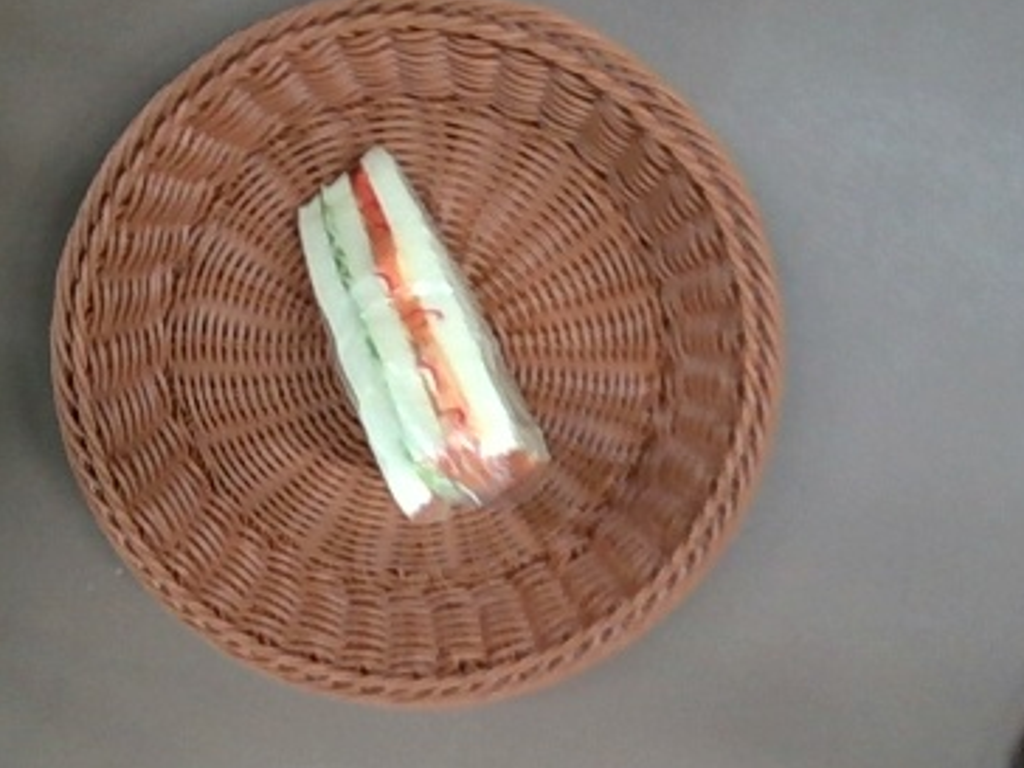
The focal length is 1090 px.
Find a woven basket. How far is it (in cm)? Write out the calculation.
Position in the image: (586, 201)
Edge pixels: (57, 314), (777, 380)
Size in the image = √((777 − 57)² + (380 − 314)²) = 723 px
True size ≈ 28.8 cm
Depth = focal length × true size / size in the image = 1090 × 28.8 / 723 = 43.4 cm
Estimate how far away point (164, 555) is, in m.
0.469
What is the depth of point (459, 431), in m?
0.374
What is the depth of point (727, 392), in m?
0.448
